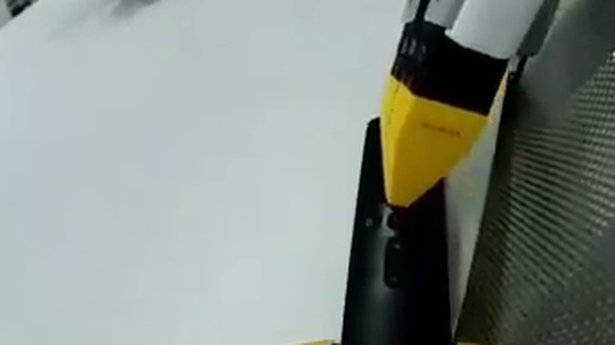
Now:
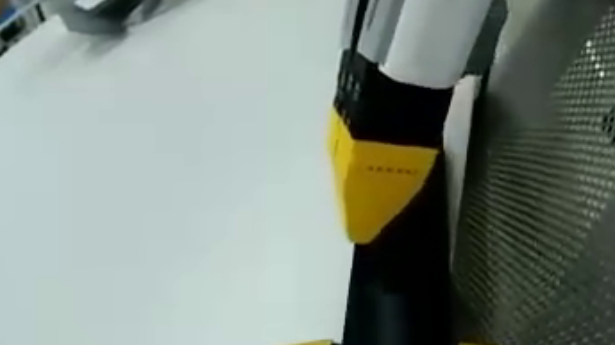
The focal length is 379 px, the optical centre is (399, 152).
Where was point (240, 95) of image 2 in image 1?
[276, 64]
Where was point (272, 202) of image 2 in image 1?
[306, 174]
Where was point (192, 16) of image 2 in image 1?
out of view
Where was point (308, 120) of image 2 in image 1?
[345, 95]
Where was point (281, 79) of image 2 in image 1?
[319, 52]
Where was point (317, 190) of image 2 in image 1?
[351, 165]
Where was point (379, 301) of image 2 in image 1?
moved
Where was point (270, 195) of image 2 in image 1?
[304, 167]
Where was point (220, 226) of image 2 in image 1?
[251, 193]
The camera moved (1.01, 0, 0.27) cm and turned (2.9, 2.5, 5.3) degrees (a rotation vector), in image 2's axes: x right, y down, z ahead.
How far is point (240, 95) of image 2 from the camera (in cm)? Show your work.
In image 1: (276, 64)
Lens distortion: too large to triangulate
Depth ~ 25.5 cm
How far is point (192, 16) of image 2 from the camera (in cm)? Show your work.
In image 1: out of view, so can't triangulate
Depth ~ 39.6 cm
